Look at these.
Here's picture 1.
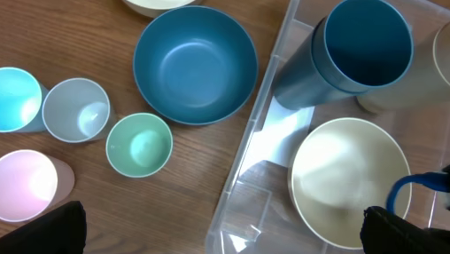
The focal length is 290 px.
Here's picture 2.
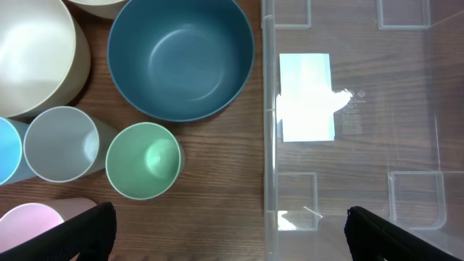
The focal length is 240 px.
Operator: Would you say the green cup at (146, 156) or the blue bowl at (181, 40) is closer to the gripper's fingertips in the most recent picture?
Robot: the green cup
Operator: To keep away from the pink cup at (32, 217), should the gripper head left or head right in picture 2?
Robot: right
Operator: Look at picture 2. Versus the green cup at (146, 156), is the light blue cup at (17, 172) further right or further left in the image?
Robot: left
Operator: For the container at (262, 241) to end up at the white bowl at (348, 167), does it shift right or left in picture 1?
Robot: right
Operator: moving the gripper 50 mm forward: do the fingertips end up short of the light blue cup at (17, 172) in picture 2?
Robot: yes
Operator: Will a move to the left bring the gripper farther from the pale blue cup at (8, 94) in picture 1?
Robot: no
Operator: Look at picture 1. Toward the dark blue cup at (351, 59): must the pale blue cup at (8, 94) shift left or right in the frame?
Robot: right
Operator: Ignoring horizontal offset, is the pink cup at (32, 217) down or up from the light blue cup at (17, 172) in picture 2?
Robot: down
